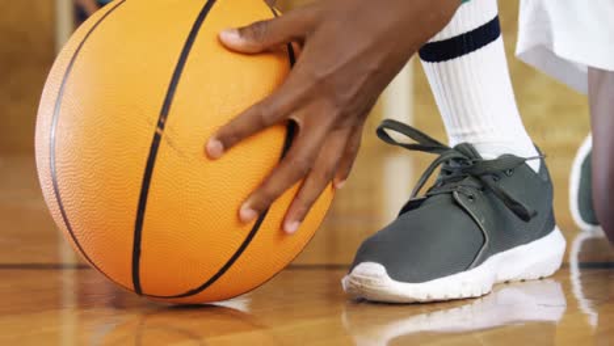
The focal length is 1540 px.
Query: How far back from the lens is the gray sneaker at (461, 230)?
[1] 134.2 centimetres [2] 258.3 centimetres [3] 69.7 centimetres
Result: [1] 134.2 centimetres
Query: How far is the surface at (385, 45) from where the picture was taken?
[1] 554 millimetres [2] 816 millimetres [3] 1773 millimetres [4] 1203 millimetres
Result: [4] 1203 millimetres
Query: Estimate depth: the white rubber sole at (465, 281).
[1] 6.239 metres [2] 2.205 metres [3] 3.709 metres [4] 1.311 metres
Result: [4] 1.311 metres
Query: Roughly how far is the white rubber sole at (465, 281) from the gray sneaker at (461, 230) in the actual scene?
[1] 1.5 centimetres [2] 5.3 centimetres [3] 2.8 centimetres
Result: [2] 5.3 centimetres
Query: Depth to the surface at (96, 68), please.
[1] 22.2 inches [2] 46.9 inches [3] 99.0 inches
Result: [2] 46.9 inches
